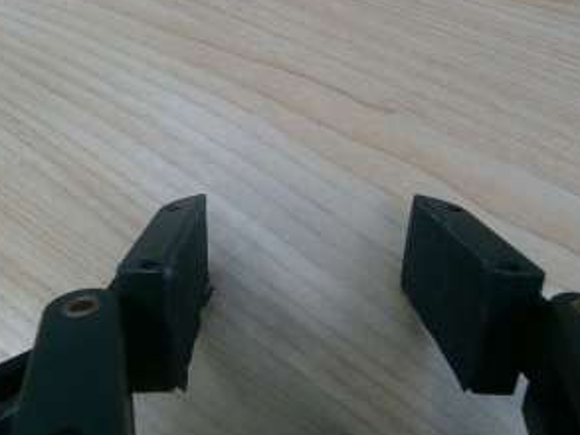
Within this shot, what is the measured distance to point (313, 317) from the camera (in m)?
0.105

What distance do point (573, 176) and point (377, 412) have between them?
0.090 m

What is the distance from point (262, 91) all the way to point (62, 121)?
0.212 feet

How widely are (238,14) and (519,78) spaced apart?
10.2 centimetres

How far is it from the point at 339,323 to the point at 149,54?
112 mm

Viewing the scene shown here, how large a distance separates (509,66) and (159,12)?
12.8cm

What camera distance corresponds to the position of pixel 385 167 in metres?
0.128

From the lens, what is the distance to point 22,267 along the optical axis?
10.7cm

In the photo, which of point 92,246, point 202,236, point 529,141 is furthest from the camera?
point 529,141

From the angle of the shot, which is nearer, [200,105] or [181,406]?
[181,406]

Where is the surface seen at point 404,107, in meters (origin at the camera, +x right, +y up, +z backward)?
(0.037, 0.035, -0.140)

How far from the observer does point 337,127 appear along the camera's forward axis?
0.442 feet

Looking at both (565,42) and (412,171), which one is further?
(565,42)

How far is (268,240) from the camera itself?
115 millimetres

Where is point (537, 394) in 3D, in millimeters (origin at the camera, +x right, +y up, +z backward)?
(37, -27, -67)

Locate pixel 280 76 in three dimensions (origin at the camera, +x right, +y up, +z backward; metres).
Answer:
(-0.004, 0.048, -0.145)

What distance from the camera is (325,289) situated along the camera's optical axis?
109mm

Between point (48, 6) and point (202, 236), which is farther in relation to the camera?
point (48, 6)

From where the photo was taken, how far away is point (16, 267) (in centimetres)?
10.7

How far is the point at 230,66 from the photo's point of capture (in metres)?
0.146

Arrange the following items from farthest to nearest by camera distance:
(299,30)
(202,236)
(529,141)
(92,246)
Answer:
(299,30)
(529,141)
(92,246)
(202,236)

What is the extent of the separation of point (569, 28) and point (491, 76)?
43 millimetres

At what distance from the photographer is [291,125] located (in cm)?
13.4
